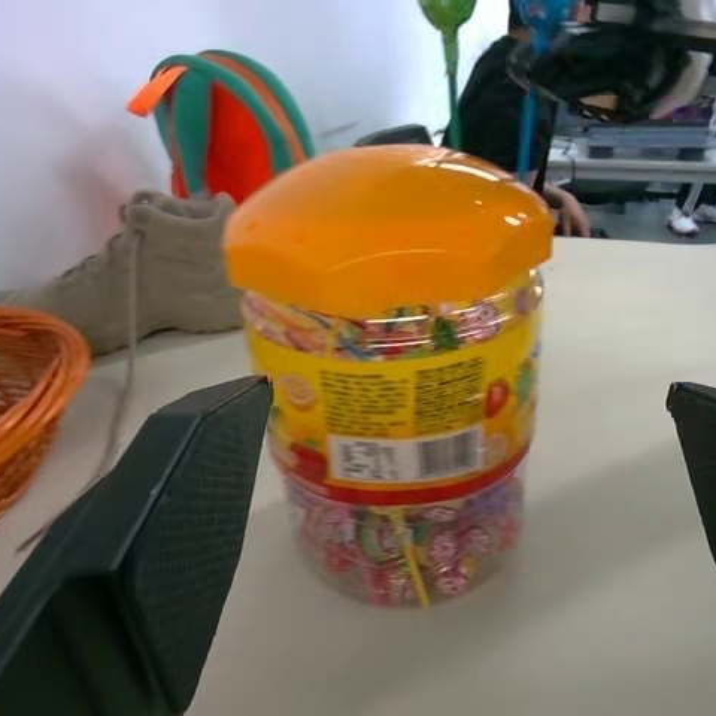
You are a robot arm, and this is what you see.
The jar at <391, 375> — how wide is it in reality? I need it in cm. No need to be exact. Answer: 12 centimeters
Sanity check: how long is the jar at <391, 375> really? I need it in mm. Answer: 214 millimeters
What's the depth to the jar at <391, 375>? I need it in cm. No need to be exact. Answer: 22 centimeters
